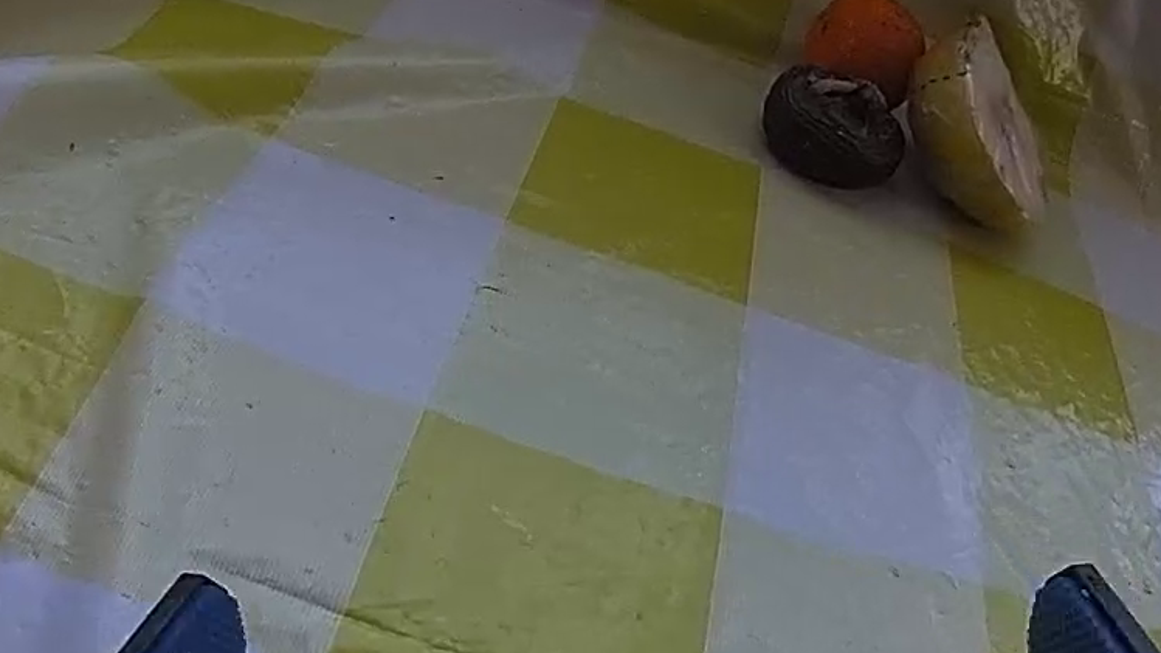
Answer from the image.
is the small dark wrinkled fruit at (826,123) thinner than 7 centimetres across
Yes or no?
yes
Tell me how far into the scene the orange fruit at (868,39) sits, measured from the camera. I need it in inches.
approximately 10.7 inches
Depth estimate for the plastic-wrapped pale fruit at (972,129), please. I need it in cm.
approximately 24.7 centimetres
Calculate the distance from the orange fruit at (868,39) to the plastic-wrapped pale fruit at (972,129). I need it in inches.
approximately 1.8 inches
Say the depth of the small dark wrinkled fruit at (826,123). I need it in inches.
approximately 9.9 inches
